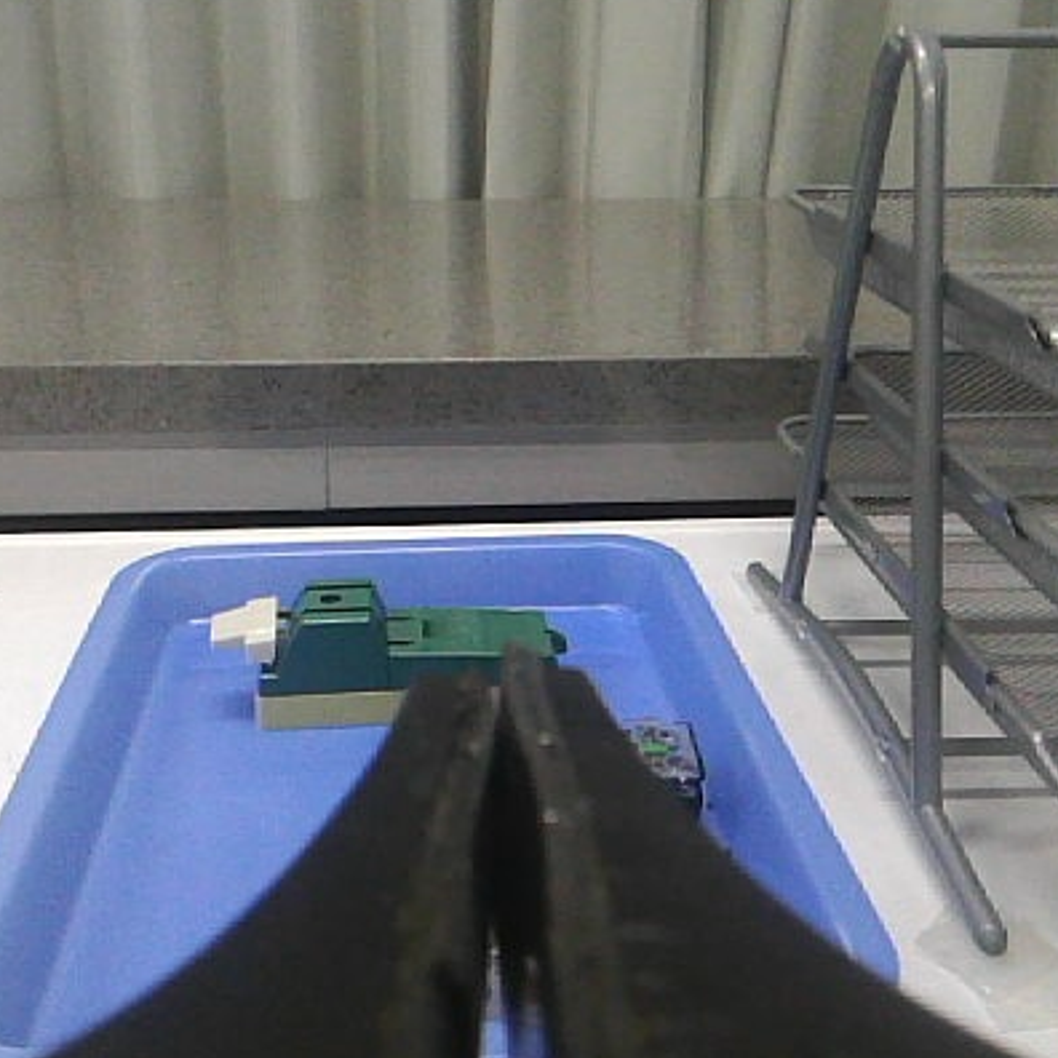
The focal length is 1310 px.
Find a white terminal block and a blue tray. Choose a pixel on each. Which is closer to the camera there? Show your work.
White terminal block: pixel (247, 623), depth: about 52.4 cm
Blue tray: pixel (158, 810), depth: about 47.1 cm
Compare the depths: 47.1 < 52.4
Closer: blue tray
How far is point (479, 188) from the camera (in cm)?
134.8
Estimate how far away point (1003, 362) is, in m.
0.410
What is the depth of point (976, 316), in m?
0.419
